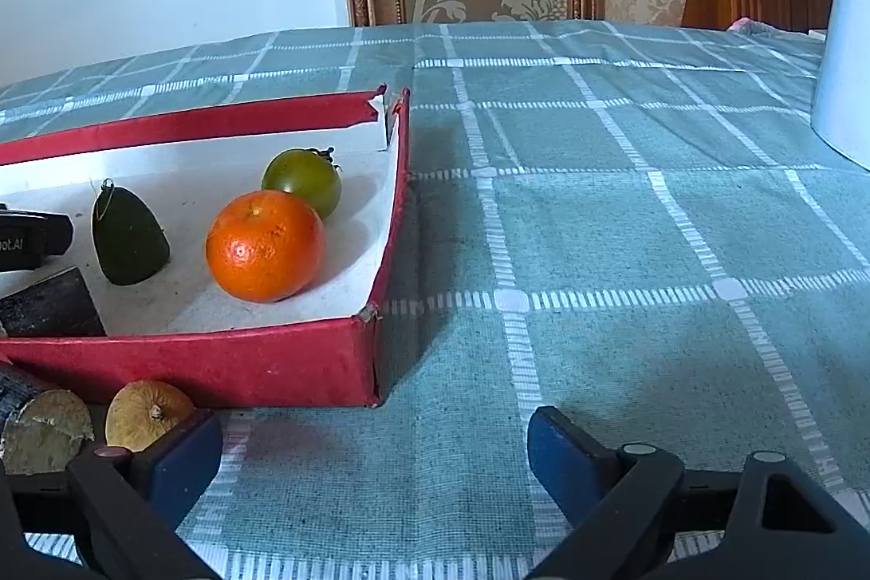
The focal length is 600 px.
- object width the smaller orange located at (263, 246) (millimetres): 44
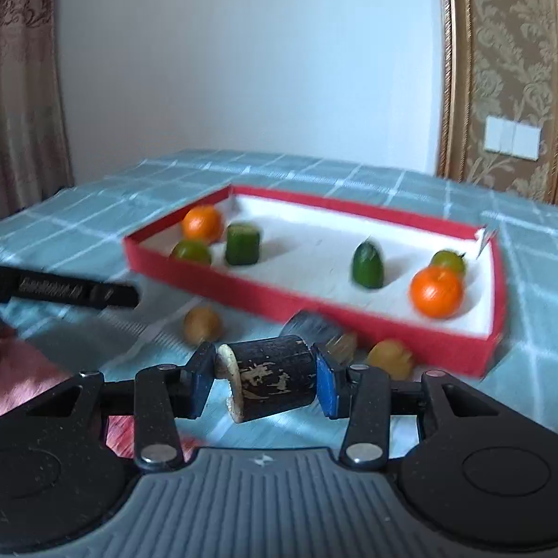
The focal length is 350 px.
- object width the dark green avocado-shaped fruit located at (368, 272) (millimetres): 26
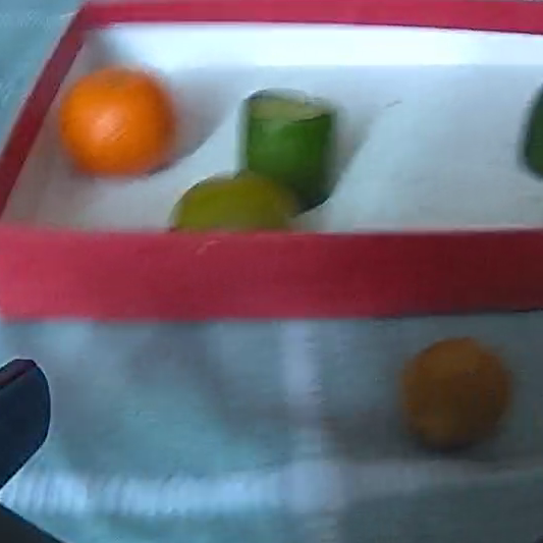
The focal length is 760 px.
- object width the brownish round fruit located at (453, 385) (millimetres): 26
